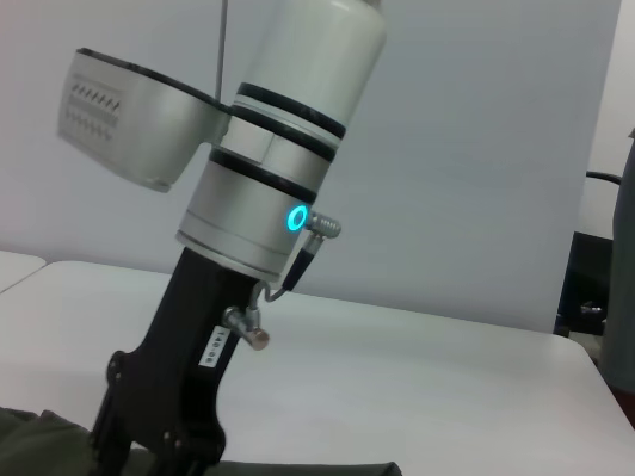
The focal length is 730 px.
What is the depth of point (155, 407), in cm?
35.4
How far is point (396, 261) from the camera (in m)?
0.798
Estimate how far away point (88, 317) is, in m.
0.699
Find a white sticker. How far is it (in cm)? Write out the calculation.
Position in the image: (217, 340)
Endpoints: (206, 367), (223, 327)
Size in pixels = √((223 − 206)² + (367 − 327)²) = 43 px
Physical size ≈ 2.1 cm
Distance = focal length × physical size ÷ size in pixels = 730 × 2.1 ÷ 43 = 35.7 cm
